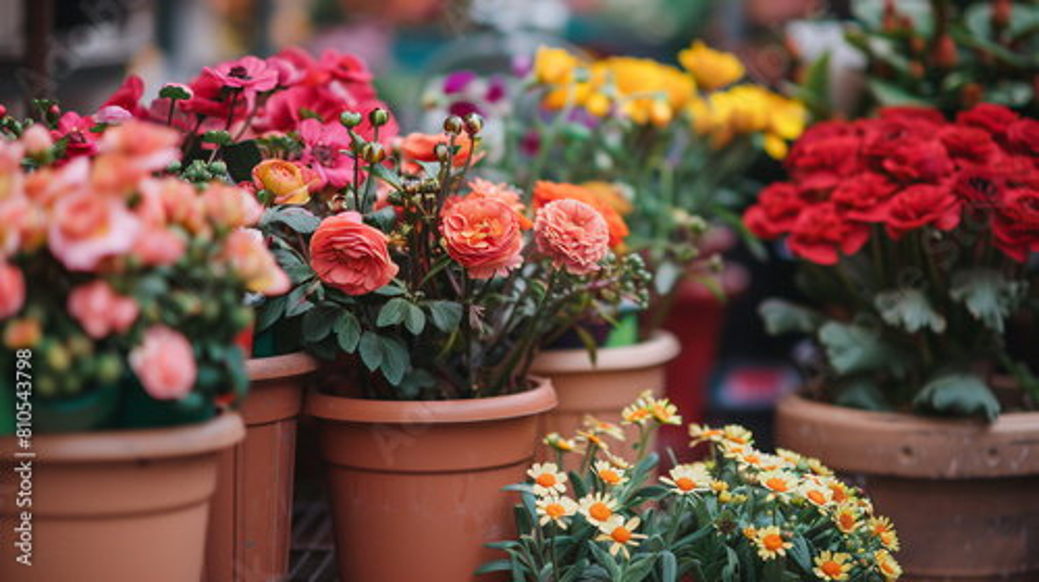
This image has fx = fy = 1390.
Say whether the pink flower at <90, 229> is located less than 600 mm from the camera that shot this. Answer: No
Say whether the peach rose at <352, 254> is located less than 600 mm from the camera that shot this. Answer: No
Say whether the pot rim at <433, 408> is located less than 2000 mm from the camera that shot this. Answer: Yes
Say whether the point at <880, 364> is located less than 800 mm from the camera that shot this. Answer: No
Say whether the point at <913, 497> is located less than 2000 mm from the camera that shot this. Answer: Yes
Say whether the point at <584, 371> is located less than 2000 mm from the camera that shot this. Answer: Yes
